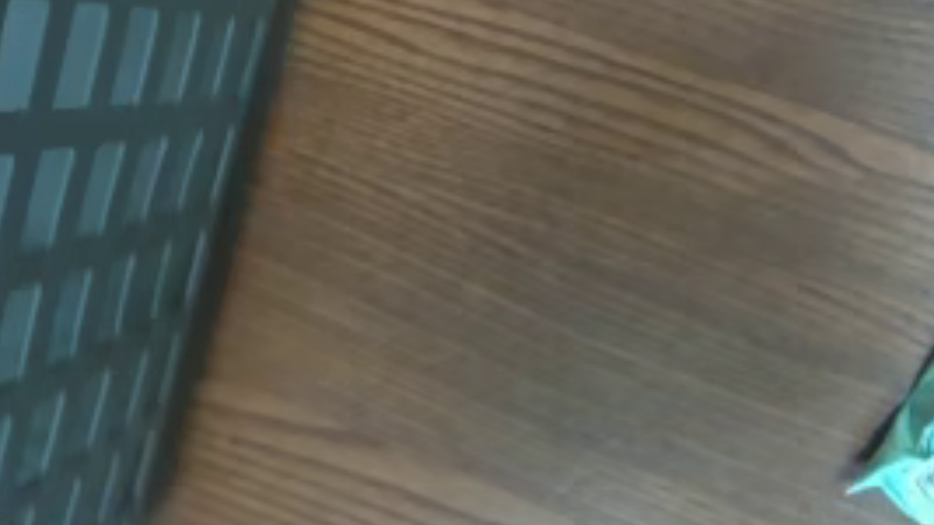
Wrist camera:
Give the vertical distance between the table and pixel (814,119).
Its height is 0.0 cm.

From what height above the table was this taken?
The camera is at 37.9 cm.

